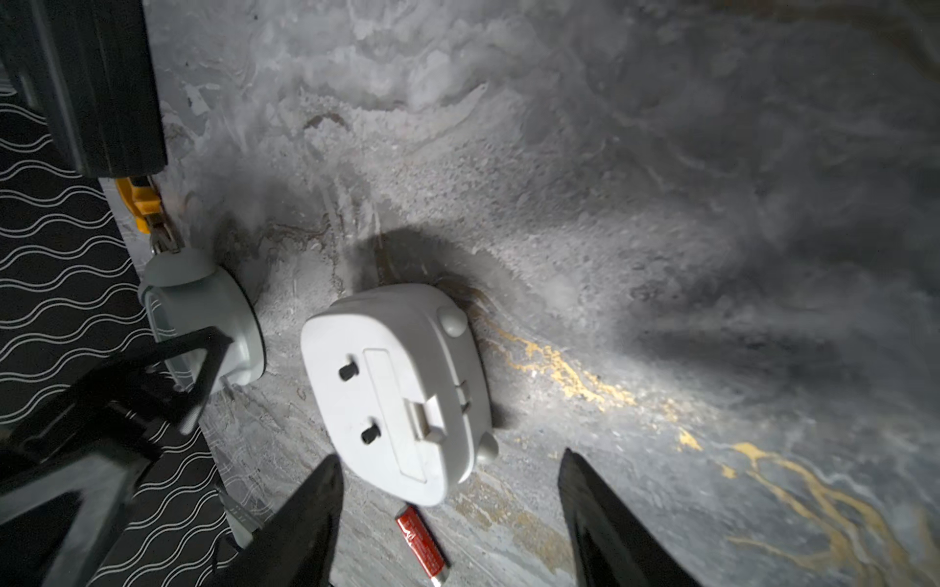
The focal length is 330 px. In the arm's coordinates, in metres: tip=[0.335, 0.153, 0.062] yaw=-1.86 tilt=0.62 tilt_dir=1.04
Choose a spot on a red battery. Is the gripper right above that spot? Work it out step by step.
Red battery: pixel (416, 532)
Where the gripper would land: (533, 379)
Offset right in the picture ≈ -0.070 m
Offset up in the picture ≈ -0.134 m
Picture right, in the arm's axes = (cos(yaw), sin(yaw)) = (cos(-1.86), sin(-1.86)) = (-0.285, -0.958)
Picture up, in the arm's axes = (-sin(yaw), cos(yaw)) = (0.958, -0.285)
Move = offset right × picture right + offset up × picture up = -0.070 × (-0.285, -0.958) + (-0.134) × (0.958, -0.285) = (-0.108, 0.105) m
Target = tip + move = (0.335, 0.153) + (-0.108, 0.105) = (0.227, 0.258) m
Length of the move = √((-0.108)² + 0.105²) = 0.151 m
Lined up (within 0.02 m)? 0.151 ≥ 0.02, so no
